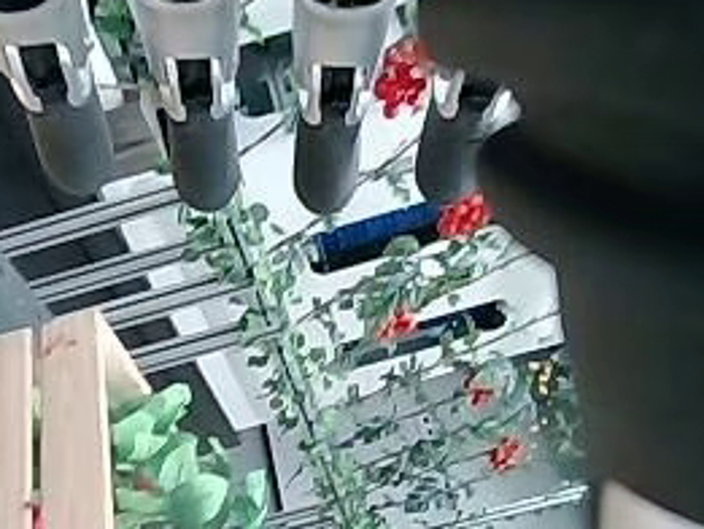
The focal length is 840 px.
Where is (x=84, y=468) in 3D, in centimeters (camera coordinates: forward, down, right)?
(71.1, 17.6, -23.4)

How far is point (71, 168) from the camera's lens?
17.1cm

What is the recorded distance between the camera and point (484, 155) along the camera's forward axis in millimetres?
80

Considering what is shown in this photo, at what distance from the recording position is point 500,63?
0.235ft

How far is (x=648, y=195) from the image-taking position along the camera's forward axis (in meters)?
0.064

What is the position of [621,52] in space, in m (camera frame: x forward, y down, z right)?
(0.061, -0.013, 0.018)

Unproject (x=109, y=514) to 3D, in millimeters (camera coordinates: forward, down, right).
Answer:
(679, 208, -205)

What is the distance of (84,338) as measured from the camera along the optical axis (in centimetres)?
82.3

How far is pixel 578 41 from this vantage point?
2.50 inches

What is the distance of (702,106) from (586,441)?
3.3 cm

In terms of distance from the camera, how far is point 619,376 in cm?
7.1

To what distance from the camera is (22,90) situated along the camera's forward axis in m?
0.153

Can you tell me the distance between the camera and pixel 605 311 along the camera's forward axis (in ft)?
0.226
